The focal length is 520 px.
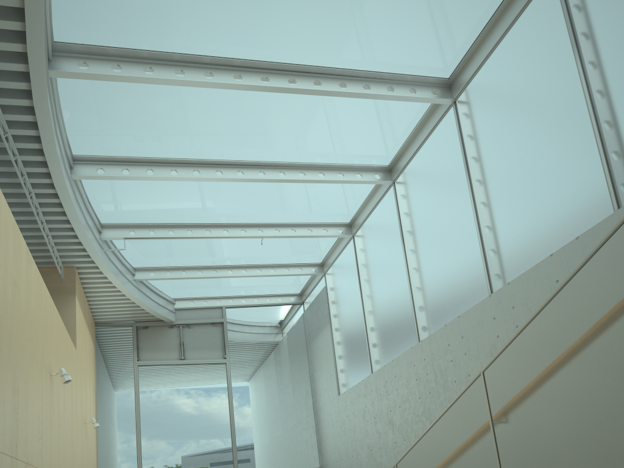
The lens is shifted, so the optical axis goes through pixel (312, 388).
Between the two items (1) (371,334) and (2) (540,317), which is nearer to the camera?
(2) (540,317)

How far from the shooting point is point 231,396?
1159cm

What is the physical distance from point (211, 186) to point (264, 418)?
218 inches

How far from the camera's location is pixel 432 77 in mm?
6142

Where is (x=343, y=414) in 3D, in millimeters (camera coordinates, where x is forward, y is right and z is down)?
(10266, 622, 510)

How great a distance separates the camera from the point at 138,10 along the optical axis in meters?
4.67

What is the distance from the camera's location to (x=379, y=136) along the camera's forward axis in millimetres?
7074

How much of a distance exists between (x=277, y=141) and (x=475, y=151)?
2556 millimetres

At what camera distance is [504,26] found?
535cm

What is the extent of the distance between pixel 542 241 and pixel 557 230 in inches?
8.3

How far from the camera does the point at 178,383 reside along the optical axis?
11364 mm

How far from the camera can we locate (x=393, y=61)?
19.0 ft

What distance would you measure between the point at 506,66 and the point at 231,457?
28.0 feet

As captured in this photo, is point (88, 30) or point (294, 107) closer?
point (88, 30)

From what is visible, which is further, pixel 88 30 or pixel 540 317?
pixel 88 30

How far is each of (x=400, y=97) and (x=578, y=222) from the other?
278cm

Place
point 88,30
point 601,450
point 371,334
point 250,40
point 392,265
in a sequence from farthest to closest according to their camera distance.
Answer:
1. point 371,334
2. point 392,265
3. point 250,40
4. point 88,30
5. point 601,450

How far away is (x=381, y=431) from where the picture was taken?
28.2 ft

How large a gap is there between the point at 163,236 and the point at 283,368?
4.57m

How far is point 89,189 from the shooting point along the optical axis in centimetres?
719

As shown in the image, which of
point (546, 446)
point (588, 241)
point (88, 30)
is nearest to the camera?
point (546, 446)

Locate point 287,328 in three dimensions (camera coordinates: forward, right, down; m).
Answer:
(12.41, -0.58, -1.44)

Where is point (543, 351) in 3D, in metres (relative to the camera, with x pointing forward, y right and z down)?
(2.88, 1.29, -0.21)
